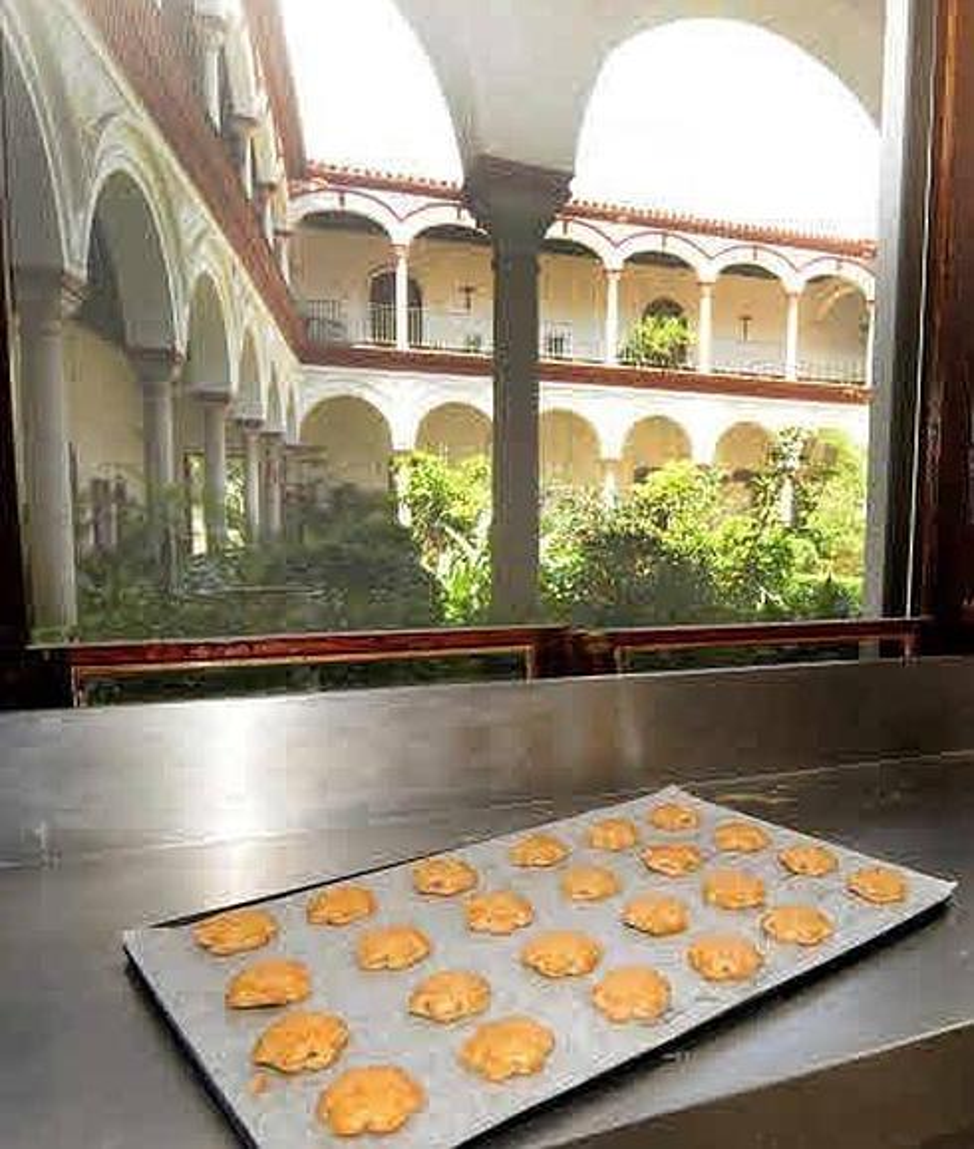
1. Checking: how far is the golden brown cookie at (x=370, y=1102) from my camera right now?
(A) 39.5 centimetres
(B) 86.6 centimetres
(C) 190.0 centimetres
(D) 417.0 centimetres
B
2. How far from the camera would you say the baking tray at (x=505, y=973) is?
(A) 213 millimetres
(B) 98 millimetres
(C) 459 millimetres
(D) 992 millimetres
D
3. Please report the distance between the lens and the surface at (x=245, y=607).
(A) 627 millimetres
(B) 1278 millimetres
B
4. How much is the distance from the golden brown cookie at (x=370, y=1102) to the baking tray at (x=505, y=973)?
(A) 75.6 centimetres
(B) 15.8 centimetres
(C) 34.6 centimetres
B
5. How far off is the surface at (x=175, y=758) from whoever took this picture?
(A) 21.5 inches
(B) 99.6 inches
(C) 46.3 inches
C
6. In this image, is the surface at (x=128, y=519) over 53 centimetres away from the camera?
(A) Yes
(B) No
A
